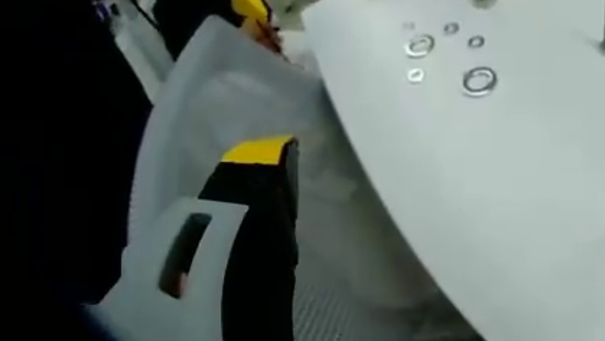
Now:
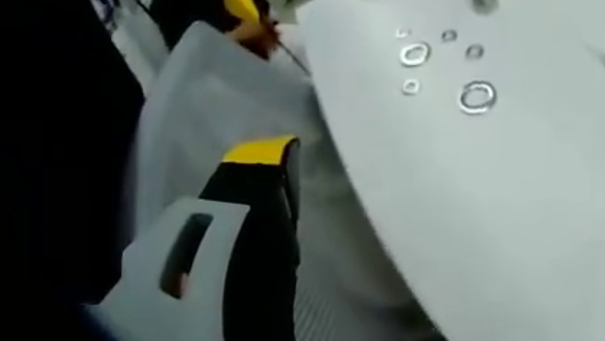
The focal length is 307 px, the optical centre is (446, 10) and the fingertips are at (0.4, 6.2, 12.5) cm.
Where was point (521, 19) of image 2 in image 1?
[520, 13]
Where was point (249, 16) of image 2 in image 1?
[258, 15]
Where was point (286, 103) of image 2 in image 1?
[297, 96]
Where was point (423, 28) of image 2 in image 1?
[426, 22]
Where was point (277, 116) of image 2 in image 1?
[285, 114]
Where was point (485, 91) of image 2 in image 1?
[487, 76]
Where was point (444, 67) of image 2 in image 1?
[446, 56]
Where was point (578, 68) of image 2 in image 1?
[572, 57]
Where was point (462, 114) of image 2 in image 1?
[465, 97]
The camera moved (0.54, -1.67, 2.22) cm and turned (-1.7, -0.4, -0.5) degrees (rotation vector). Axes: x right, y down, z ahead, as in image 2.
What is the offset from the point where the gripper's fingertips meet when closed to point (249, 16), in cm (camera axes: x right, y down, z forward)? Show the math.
In image 1: (258, 15)
Lens distortion: too large to triangulate
Estimated depth ≈ 22.1 cm
Right of the camera ≈ -16.7 cm
Down from the camera ≈ 0.5 cm
Offset = (right, down, depth) - fingertips = (-16.7, 0.5, 22.1) - (0.4, 6.2, 12.5) = (-17.1, -5.7, 9.6) cm
Between the fingers? no
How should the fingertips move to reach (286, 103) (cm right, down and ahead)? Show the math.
In image 1: (297, 96)
Lens distortion: too large to triangulate
Estimated depth ≈ 29.6 cm
Right of the camera ≈ -17.7 cm
Down from the camera ≈ 10.3 cm
Offset = (right, down, depth) - fingertips = (-17.7, 10.3, 29.6) - (0.4, 6.2, 12.5) = (-18.1, 4.1, 17.1) cm
Between the fingers? no
